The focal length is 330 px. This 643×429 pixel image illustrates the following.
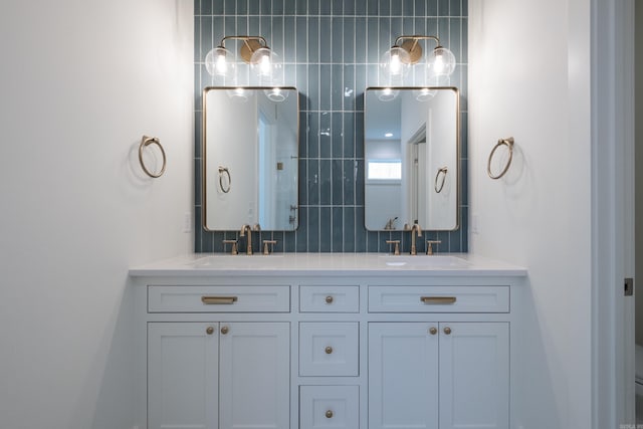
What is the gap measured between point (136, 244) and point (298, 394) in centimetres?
99

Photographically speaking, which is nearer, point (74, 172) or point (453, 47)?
point (74, 172)

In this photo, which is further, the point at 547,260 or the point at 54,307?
the point at 547,260

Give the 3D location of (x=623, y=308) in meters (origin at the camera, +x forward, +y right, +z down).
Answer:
(1.08, 0.99, 0.31)

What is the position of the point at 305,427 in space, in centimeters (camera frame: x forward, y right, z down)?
(146, -7, 94)

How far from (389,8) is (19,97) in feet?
6.43

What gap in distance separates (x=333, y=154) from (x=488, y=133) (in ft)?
2.91

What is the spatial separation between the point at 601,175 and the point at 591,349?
1.88 ft

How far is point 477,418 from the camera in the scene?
1450mm

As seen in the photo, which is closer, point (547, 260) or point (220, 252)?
point (547, 260)

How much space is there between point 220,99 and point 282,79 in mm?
408

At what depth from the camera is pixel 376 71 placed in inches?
81.5

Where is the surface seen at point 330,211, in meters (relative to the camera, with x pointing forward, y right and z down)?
(2.09, 0.05, -0.02)

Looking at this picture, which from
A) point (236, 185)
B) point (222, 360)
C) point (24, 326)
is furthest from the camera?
point (236, 185)

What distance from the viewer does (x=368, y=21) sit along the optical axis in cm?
207

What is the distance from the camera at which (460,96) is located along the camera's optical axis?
2.07 m

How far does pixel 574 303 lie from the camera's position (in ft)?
3.79

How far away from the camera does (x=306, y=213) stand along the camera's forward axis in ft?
6.84

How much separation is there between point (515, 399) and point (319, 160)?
1561 mm

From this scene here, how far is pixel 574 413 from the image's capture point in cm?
117

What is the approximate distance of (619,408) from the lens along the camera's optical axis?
3.57 ft

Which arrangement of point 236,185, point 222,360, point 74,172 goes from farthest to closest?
point 236,185 > point 222,360 > point 74,172

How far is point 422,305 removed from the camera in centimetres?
145
